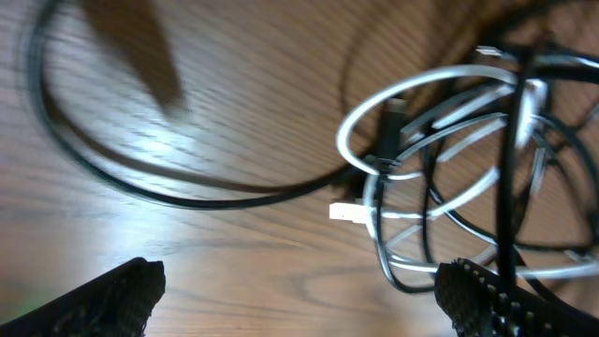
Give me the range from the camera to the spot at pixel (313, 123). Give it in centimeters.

13.2

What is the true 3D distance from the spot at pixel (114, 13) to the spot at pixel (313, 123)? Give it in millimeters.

79

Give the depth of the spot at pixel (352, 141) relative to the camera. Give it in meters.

0.146

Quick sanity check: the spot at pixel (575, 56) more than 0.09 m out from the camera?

Yes

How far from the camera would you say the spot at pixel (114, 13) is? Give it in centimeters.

8.7

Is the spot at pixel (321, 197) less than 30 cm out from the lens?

Yes

